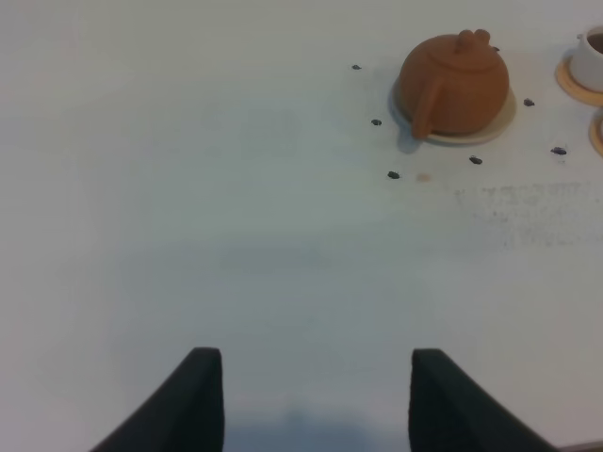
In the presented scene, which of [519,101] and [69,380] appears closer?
[69,380]

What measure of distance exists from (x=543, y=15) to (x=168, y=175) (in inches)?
16.24

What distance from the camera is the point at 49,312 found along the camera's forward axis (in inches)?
15.48

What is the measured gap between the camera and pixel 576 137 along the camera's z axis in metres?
0.49

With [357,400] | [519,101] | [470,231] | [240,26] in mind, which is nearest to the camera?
[357,400]

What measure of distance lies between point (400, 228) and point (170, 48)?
0.30m

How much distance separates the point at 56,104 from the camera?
0.52 metres

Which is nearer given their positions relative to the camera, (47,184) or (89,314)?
(89,314)

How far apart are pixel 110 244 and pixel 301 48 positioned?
0.892 feet

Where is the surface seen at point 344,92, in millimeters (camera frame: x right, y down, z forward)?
(41, -119, 526)

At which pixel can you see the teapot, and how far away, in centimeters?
(452, 84), 43.1 centimeters

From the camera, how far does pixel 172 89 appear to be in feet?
1.74

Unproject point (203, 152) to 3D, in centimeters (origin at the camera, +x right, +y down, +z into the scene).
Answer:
(-8.0, -6.0, 48.3)

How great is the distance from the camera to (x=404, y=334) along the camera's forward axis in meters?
0.38

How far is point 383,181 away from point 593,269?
0.535 ft

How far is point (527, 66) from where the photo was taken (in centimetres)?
54.4

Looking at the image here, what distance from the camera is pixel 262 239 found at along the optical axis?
0.43m

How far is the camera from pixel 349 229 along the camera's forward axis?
1.419 feet
